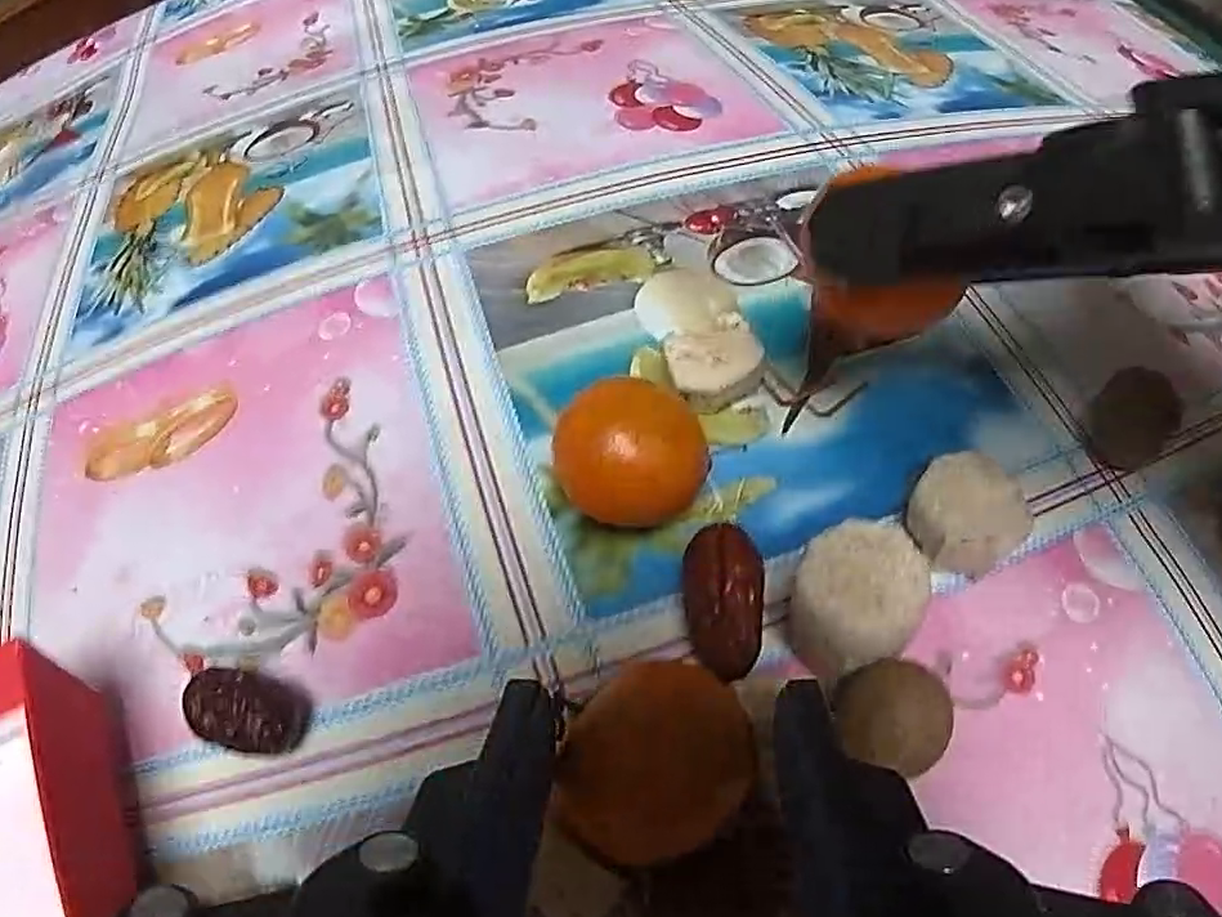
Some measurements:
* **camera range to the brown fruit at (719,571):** 15.3 centimetres.
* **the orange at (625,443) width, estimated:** 3.2 centimetres.
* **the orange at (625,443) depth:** 15.6 centimetres.
